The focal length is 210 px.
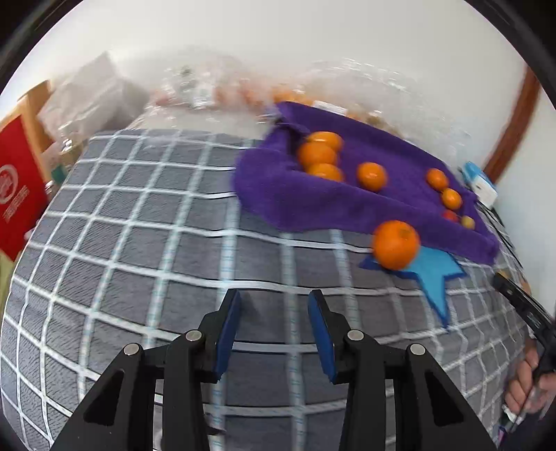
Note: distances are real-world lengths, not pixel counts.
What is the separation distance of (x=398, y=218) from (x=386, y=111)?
32.8 cm

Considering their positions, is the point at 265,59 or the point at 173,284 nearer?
the point at 173,284

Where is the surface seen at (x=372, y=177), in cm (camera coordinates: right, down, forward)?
(10.3, -6.7, 20.1)

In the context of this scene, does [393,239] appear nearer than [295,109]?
Yes

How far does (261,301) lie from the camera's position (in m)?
0.127

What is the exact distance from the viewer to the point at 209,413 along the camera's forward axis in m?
0.079

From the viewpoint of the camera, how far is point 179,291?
0.396ft

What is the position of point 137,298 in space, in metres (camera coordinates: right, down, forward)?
(-0.085, 0.036, 0.110)

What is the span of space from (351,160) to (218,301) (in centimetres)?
23.5

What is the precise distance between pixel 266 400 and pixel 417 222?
18.9 cm

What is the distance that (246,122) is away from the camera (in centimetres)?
23.9

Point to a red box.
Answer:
(17,194)

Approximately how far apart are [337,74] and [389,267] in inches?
14.54

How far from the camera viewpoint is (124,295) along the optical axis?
0.355ft

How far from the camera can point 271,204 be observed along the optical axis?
0.147 meters

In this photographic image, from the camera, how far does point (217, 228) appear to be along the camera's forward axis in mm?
154

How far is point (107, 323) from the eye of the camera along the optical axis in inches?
3.64

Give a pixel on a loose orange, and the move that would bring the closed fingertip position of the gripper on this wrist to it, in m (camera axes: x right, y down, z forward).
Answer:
(395, 244), offset (0.093, -0.032, 0.014)

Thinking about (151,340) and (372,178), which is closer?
(151,340)
